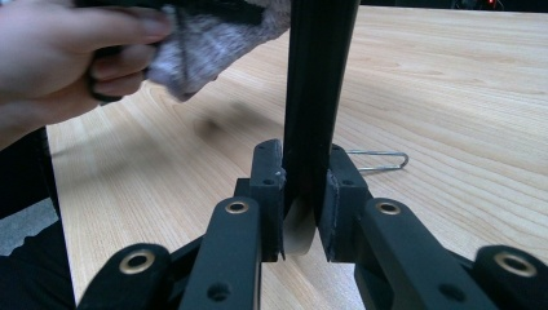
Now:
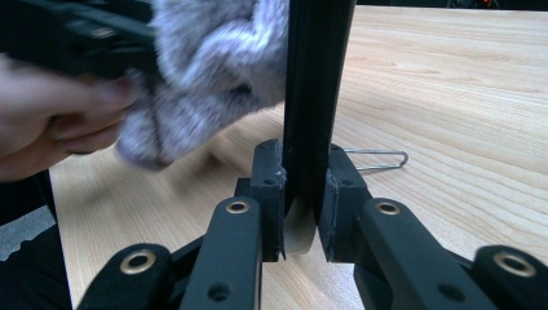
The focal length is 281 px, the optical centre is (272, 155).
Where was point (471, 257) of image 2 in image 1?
[472, 257]
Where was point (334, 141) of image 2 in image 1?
[335, 141]
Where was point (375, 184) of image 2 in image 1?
[378, 184]
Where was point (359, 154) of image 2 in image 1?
[362, 154]
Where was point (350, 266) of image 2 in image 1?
[351, 266]
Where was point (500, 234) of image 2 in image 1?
[504, 236]
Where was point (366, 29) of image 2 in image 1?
[370, 29]
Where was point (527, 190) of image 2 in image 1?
[532, 192]
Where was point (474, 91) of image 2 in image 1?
[479, 92]
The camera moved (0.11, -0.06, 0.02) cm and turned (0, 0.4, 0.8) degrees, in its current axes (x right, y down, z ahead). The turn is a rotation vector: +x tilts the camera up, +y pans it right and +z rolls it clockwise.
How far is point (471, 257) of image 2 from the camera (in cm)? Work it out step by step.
Same point in image 1: (472, 257)
Lens distortion: small
Without the rotation = (472, 257) rotated by (0, -0.4, -0.8) degrees = (470, 254)
Disparity in y = 254 − 257 = -3 px, too small to triangulate
Estimated depth ≈ 13.6 cm
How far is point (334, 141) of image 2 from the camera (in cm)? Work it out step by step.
Same point in image 1: (335, 141)
Lens distortion: small
Without the rotation = (335, 141) rotated by (0, -0.4, -0.8) degrees = (333, 140)
Disparity in x = 333 − 334 = -1 px, too small to triangulate
Estimated depth ≈ 23.1 cm
